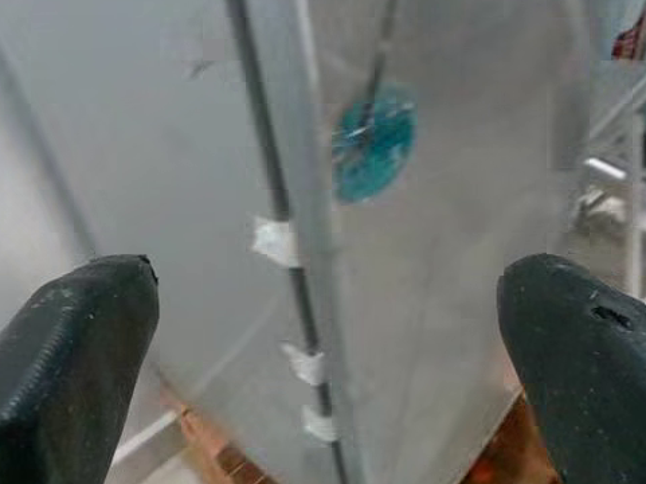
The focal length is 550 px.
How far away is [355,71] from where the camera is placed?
11.80 inches

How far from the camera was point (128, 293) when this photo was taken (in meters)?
0.084

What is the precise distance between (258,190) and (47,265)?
0.485 meters

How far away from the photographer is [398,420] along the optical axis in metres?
0.490

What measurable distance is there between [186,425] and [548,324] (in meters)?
0.788

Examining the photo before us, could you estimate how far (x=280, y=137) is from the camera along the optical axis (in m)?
0.300

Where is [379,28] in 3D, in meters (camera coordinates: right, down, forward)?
(0.030, -0.116, 0.303)

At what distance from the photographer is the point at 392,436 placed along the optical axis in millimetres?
492

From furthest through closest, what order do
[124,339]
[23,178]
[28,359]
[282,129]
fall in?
[23,178]
[282,129]
[124,339]
[28,359]

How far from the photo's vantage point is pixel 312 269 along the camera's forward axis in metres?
0.353

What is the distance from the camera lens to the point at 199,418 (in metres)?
0.768

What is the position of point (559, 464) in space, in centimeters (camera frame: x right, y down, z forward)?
(3.6, 3.4, 8.4)

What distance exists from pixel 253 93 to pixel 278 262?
0.390ft

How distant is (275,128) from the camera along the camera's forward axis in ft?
0.979

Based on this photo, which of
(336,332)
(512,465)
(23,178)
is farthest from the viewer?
(512,465)

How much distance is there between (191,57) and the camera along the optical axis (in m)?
0.312

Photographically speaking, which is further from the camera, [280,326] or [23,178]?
[23,178]

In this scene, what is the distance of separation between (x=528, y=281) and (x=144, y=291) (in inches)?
2.55

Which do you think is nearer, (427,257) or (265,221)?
(265,221)

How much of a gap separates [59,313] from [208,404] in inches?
26.26

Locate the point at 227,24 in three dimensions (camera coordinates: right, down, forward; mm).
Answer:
(-48, -110, 277)

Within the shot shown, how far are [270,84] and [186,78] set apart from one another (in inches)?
2.85

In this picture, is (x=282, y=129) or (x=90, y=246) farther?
(x=90, y=246)
